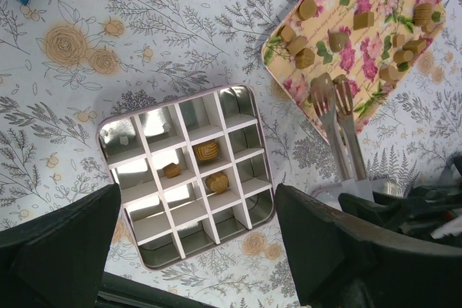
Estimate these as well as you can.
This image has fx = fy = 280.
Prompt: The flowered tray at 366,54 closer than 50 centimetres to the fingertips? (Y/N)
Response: Y

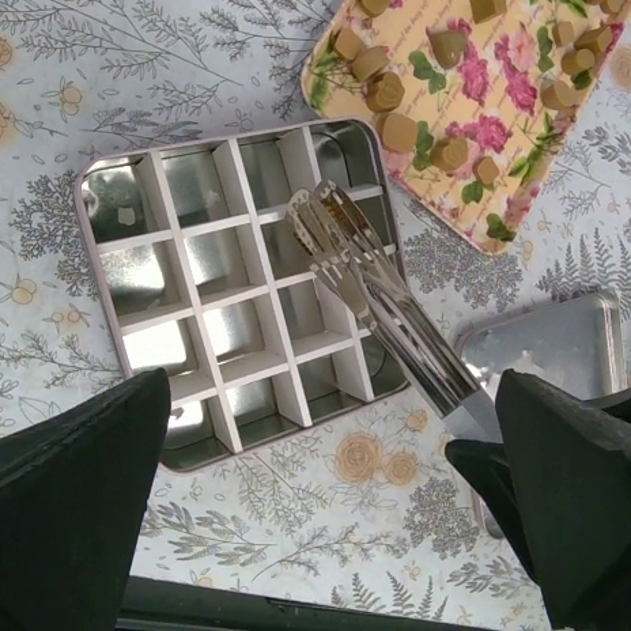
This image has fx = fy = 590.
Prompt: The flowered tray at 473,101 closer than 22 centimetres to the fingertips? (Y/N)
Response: N

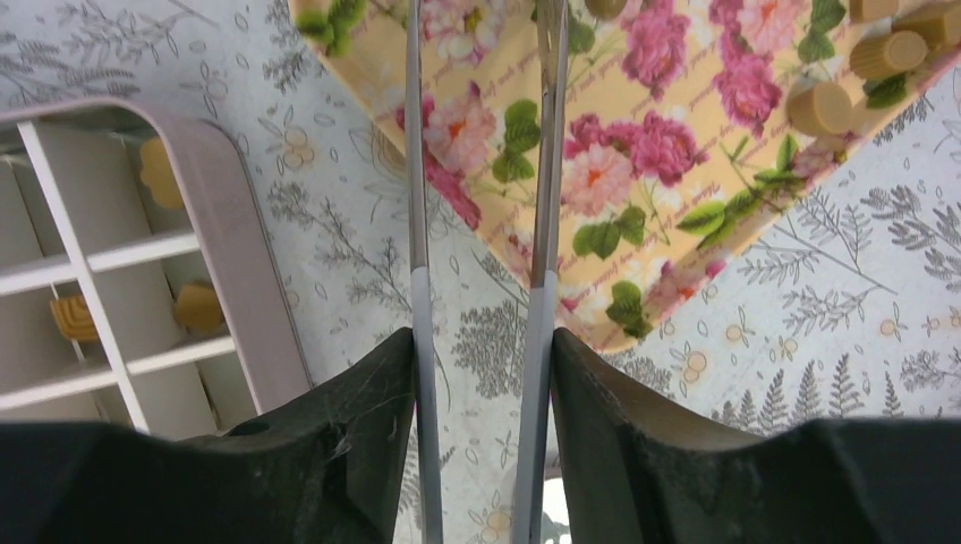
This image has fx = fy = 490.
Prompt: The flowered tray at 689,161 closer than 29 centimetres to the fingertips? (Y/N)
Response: Y

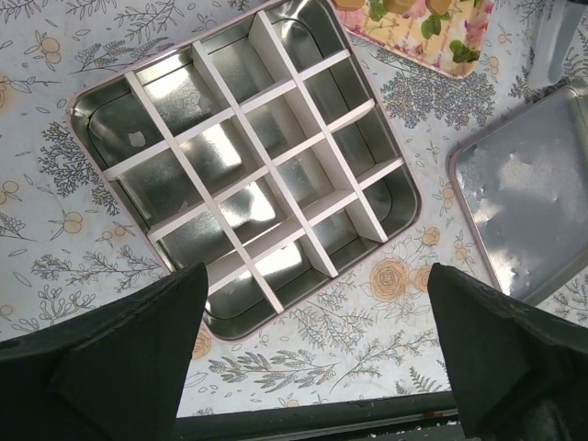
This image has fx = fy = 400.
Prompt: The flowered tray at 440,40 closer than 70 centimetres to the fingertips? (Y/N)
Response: Y

